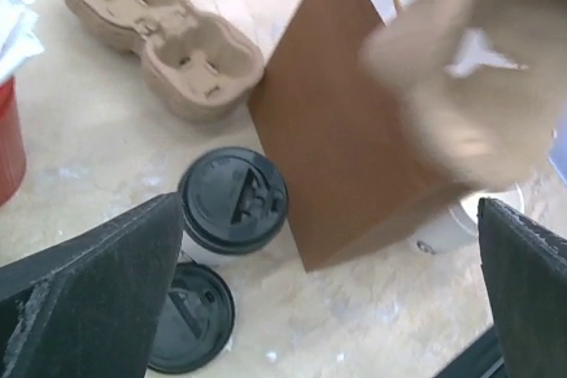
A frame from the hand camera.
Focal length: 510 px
How far is it from the fingertips to the black lid at (196, 322) (mm)?
360mm
